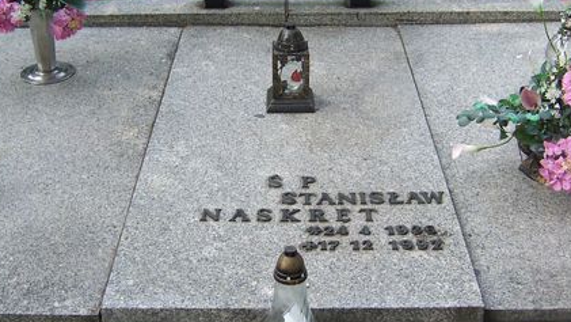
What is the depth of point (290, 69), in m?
2.440
